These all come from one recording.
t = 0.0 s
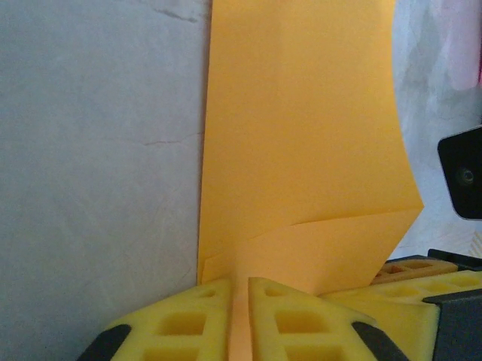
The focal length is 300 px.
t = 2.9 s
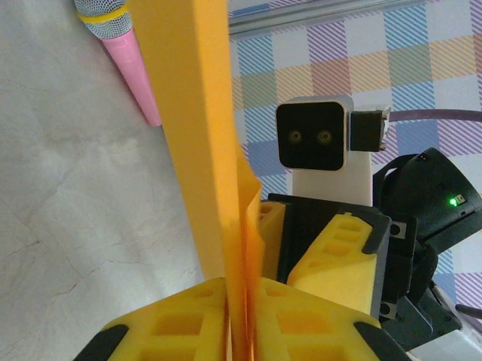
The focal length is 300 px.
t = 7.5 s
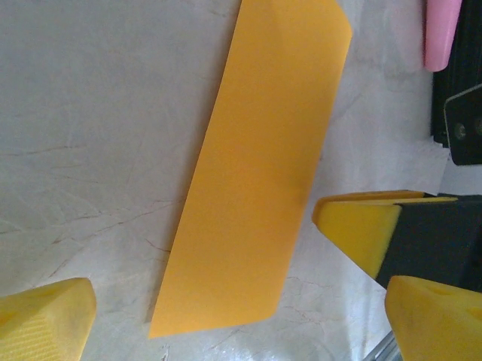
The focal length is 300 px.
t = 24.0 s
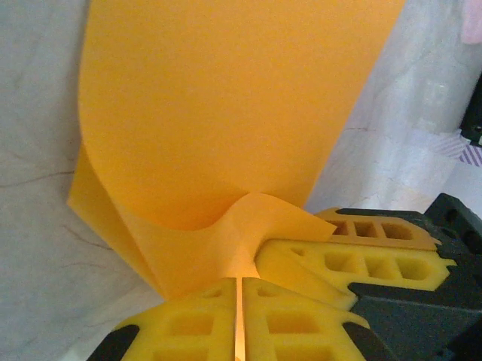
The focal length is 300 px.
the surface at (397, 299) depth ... 8.7 centimeters
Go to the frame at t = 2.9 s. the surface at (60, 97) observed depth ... 25.4 centimeters
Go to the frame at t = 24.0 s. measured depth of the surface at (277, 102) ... 9.0 centimeters
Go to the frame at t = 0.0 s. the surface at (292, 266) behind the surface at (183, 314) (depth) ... 3.7 centimeters
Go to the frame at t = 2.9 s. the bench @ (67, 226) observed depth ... 24.9 centimeters
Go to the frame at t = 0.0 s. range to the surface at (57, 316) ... 6.0 centimeters
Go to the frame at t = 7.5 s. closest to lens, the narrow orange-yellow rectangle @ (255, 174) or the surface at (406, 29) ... the narrow orange-yellow rectangle @ (255, 174)
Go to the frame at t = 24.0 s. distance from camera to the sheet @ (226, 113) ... 7.7 centimeters
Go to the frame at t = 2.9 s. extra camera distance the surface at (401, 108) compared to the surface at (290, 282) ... 56.2 centimeters
